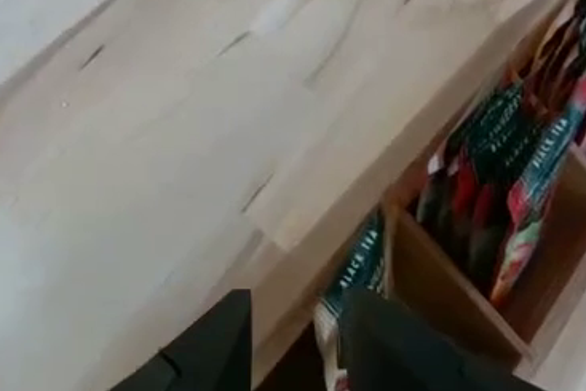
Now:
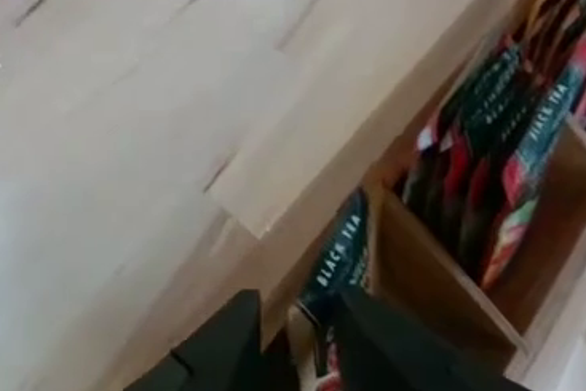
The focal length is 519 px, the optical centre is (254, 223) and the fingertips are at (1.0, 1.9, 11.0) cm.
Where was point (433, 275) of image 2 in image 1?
[443, 286]
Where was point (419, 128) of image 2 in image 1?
[429, 155]
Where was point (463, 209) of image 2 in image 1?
[471, 228]
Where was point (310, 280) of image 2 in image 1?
[334, 283]
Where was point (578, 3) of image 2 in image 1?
[579, 44]
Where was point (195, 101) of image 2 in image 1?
[233, 133]
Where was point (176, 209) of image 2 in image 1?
[216, 227]
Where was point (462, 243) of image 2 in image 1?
[471, 258]
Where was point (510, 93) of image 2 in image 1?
[513, 125]
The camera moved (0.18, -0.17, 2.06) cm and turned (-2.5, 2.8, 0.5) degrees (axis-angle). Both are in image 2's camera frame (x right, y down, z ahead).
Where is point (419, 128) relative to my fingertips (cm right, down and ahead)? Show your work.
In image 1: (429, 155)
Lens distortion: small
With the camera's turn undone = (429, 155) rotated by (2.5, -2.8, -0.5) degrees = (402, 132)
Parallax in x = 402 - 419 = -17 px
Pixels from centre = 402 - 254 = 148 px
Depth = (focal length × move right - pixels from centre × move ahead) / parallax = (519 × 0.18 - 148 × 2.06) / (-17) = (93.42 - 304.88) / (-17) = -211.46 / (-17) = 12.4 cm
Right of the camera = (x - centre x) × depth / focal length = (419 - 254) × 12.4 / 519 = 3.9 cm
Down from the camera = (y - centre y) × depth / focal length = (128 - 223) × 12.4 / 519 = -2.3 cm
Offset = (right, down, depth) - fingertips = (3.9, -2.3, 12.4) - (1.0, 1.9, 11.0) = (2.9, -4.2, 1.4) cm
Is that point where the fingertips would close? no
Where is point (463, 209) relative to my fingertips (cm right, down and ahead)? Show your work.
In image 1: (471, 228)
Lens distortion: small
With the camera's turn undone = (471, 228) rotated by (2.5, -2.8, -0.5) degrees = (442, 204)
Parallax in x = 442 - 463 = -21 px
Pixels from centre = 442 - 254 = 188 px
Depth = (focal length × move right - pixels from centre × move ahead) / parallax = (519 × 0.18 - 188 × 2.06) / (-21) = (93.42 - 387.28) / (-21) = -293.86 / (-21) = 14.0 cm
Right of the camera = (x - centre x) × depth / focal length = (463 - 254) × 14.0 / 519 = 5.6 cm
Down from the camera = (y - centre y) × depth / focal length = (209 - 223) × 14.0 / 519 = -0.4 cm
Offset = (right, down, depth) - fingertips = (5.6, -0.4, 14.0) - (1.0, 1.9, 11.0) = (4.6, -2.3, 3.0) cm
Is that point where the fingertips would close? no
